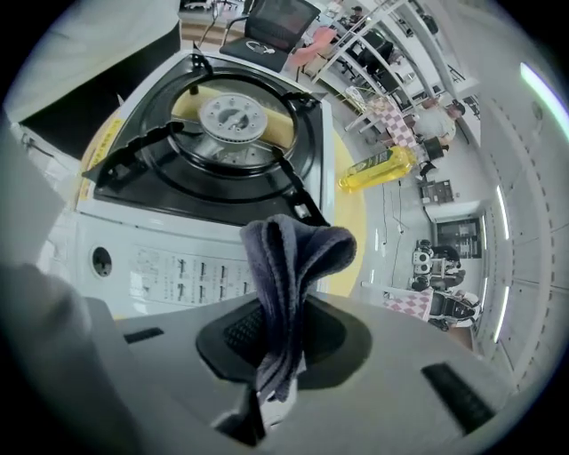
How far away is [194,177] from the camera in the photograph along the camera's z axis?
0.092 metres

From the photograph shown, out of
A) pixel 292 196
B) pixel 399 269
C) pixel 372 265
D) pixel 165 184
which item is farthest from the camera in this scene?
pixel 399 269

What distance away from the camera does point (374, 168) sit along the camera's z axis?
0.686ft

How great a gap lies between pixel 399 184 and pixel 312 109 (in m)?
3.480

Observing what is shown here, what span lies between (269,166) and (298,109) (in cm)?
10.4

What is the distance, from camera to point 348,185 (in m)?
0.283

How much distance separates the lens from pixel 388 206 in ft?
6.443

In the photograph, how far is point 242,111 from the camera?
0.116 meters

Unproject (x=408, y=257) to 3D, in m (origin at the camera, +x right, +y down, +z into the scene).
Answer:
(2.758, 0.753, 2.336)

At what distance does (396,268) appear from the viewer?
1968 millimetres

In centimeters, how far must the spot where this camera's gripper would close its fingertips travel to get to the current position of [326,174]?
13.3

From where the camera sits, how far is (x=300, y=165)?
136 mm

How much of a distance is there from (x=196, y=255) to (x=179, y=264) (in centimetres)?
1.5

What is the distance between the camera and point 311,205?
0.117 m

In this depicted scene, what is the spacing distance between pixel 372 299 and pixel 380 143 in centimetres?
288.9

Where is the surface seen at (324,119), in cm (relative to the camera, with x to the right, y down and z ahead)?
(5.8, -15.5, 16.5)

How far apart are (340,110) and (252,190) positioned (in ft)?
8.183

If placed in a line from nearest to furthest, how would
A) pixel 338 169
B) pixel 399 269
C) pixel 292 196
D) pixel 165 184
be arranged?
pixel 165 184, pixel 292 196, pixel 338 169, pixel 399 269

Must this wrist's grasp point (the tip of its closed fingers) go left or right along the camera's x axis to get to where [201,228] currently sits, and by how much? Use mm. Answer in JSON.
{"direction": "left", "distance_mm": 55}

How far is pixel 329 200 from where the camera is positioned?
0.149m

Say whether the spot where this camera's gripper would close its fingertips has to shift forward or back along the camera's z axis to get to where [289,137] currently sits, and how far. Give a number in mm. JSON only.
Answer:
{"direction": "forward", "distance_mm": 27}

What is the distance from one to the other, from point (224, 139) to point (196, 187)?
5.2cm

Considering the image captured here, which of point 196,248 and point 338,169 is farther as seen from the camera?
point 338,169

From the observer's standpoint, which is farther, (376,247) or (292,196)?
(376,247)

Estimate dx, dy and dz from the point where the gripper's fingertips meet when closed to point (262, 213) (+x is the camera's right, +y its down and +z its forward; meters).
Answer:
(-0.013, -0.062, 0.008)

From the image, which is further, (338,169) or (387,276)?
(387,276)

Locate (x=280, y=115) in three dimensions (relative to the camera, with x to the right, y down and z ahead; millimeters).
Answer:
(-6, -129, 134)
